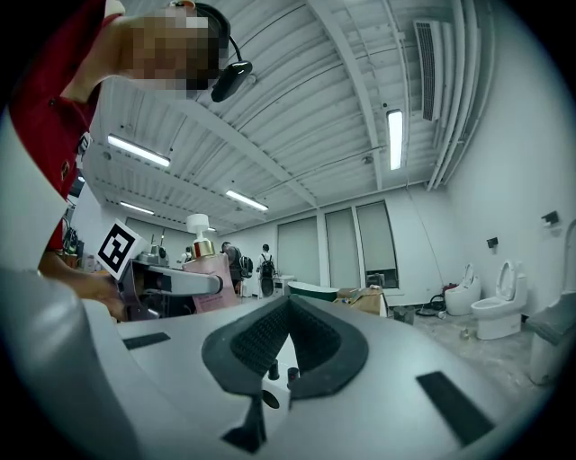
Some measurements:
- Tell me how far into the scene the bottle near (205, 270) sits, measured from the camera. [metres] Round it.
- 0.17 metres.
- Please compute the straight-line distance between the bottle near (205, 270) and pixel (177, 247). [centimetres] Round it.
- 660 centimetres.
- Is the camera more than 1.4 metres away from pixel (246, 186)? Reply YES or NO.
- YES.
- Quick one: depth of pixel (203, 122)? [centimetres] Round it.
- 139 centimetres.
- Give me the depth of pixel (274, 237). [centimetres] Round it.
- 461 centimetres.
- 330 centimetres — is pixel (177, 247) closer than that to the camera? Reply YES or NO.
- NO.
